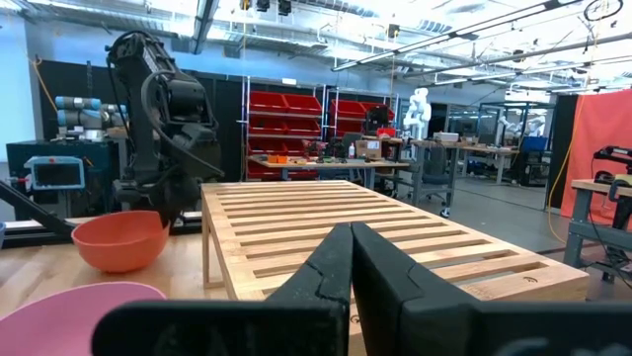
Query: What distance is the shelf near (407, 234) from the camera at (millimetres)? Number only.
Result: 305
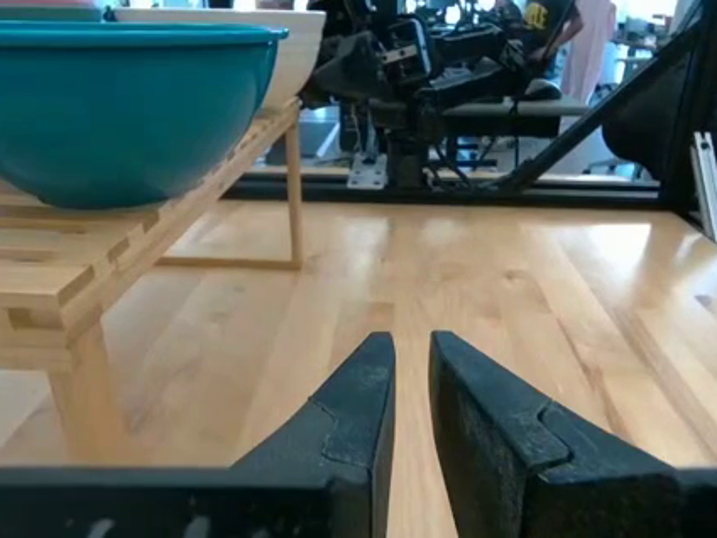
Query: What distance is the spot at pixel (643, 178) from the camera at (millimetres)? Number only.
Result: 796
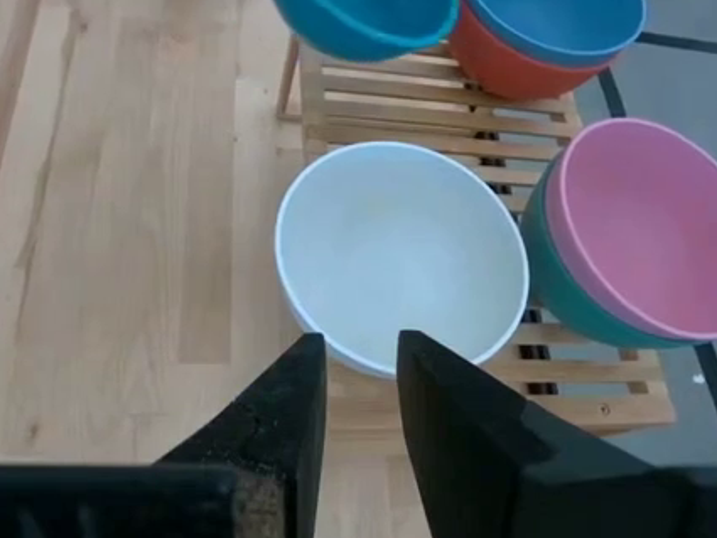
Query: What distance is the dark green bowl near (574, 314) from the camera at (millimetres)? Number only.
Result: 350
